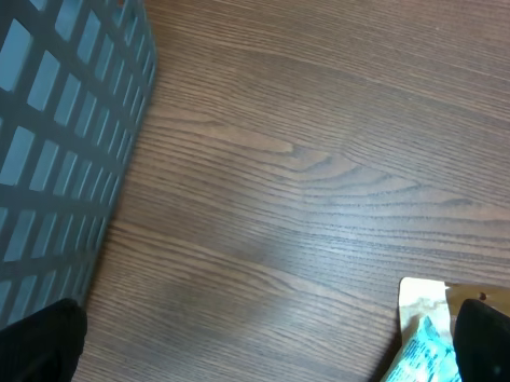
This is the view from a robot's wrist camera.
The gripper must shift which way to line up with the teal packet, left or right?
Right
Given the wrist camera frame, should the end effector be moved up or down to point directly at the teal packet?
Down
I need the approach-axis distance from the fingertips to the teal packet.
13.1 centimeters
